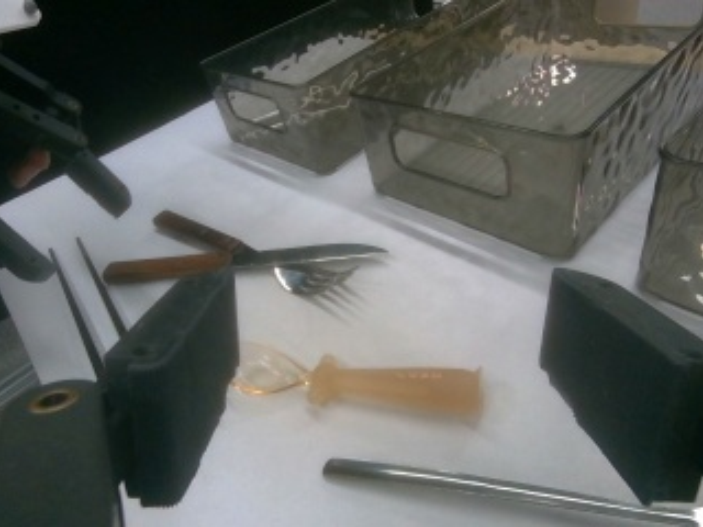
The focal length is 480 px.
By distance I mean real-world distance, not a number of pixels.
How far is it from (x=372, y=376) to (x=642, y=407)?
155mm

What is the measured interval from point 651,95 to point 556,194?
7.8 cm

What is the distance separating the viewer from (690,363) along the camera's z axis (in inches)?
2.60

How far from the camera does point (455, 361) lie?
0.751 feet

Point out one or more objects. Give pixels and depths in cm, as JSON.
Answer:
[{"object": "steel rod-like utensil", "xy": [495, 488], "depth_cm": 17.7}, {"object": "amber plastic spoon", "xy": [376, 385], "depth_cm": 21.8}]

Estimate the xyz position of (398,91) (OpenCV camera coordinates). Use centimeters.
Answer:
(3.3, -12.1, 33.6)

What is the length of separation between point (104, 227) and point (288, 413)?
271 millimetres

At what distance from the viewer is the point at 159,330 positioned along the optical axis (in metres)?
0.073

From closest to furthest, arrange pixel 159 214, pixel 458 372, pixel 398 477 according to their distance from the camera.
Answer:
pixel 398 477, pixel 458 372, pixel 159 214

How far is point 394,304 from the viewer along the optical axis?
10.46 inches

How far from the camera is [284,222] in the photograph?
0.349 m

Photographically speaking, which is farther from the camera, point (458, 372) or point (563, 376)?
point (458, 372)

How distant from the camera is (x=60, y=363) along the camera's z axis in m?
0.288

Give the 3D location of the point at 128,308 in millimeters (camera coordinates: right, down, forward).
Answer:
(-148, 30, 314)

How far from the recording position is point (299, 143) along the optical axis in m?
0.380

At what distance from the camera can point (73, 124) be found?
281 mm

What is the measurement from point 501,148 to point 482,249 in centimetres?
6.6

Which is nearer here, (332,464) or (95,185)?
(332,464)
